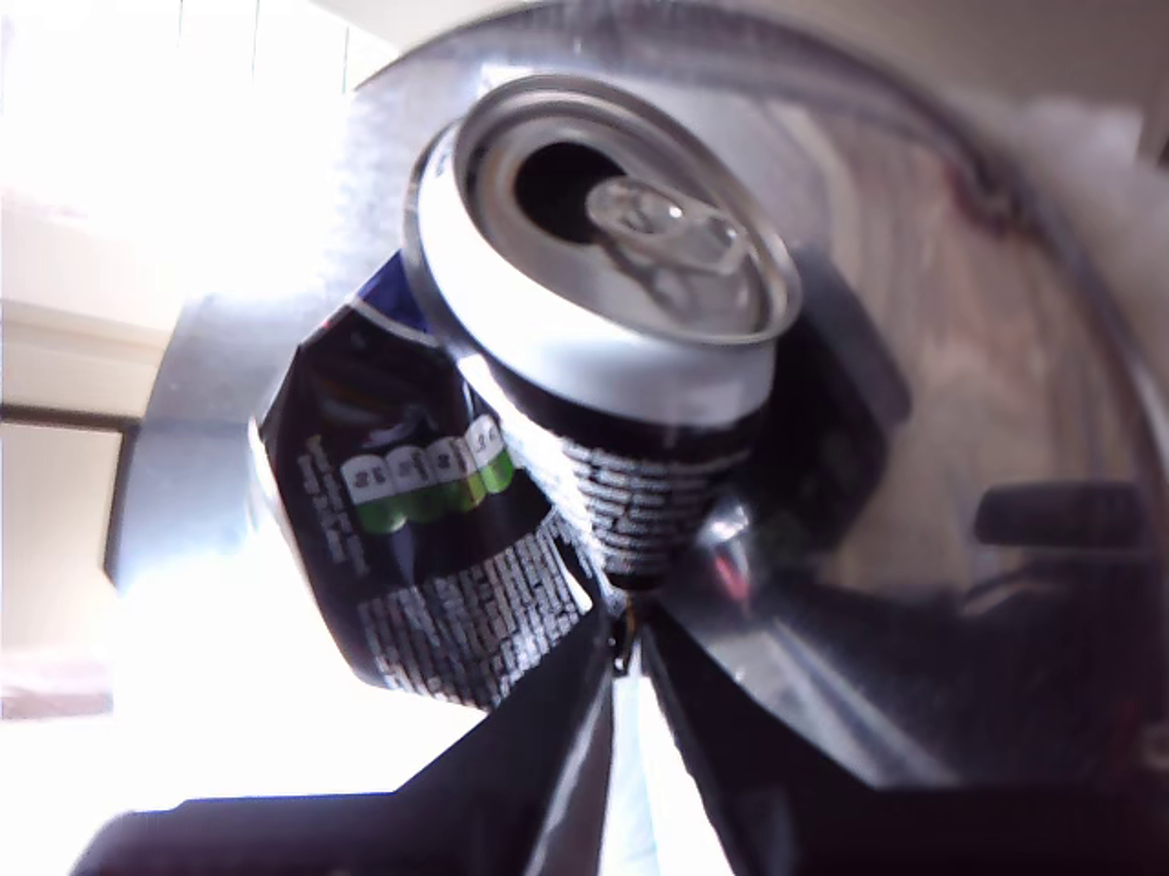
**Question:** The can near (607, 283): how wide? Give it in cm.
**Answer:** around 6.0 cm

